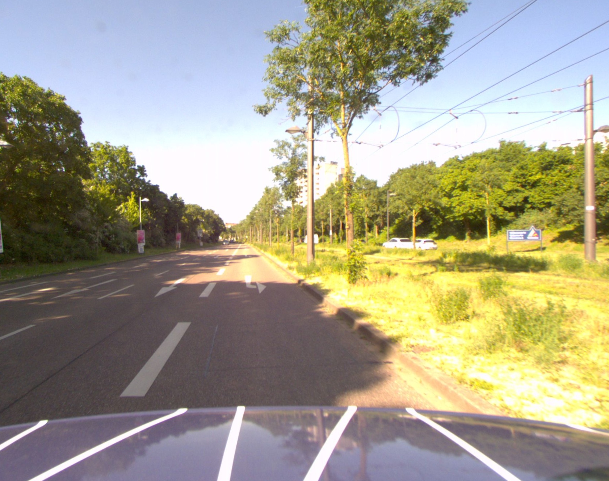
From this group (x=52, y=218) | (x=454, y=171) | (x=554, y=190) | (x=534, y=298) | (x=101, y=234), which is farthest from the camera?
(x=454, y=171)

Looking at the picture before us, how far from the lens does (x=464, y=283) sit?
39.3 ft

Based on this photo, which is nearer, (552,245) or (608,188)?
(608,188)

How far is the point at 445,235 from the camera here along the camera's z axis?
5139 centimetres

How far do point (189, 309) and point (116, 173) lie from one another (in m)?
45.5

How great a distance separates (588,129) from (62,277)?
2553cm

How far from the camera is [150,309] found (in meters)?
7.66

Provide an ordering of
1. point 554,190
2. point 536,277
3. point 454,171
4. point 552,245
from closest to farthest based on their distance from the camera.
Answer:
point 536,277 < point 552,245 < point 554,190 < point 454,171

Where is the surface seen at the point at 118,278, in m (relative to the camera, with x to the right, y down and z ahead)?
(-8.83, 1.81, 14.13)

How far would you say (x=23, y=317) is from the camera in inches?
261

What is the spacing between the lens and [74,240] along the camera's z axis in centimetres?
2594

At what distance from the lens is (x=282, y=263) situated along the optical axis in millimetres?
18535

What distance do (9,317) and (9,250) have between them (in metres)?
13.8

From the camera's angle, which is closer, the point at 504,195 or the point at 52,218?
the point at 52,218

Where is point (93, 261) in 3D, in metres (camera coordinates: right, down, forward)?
(-16.56, 1.67, 23.00)

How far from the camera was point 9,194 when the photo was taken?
1702 centimetres

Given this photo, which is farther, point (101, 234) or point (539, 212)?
point (539, 212)

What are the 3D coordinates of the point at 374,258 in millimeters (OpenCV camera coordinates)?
(4414, 1220, 23887)

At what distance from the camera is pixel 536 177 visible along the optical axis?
41453 millimetres

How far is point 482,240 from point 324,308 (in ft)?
136

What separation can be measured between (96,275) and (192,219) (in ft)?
166

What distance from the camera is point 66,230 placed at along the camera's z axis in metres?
26.0

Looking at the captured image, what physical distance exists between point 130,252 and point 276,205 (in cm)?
1816
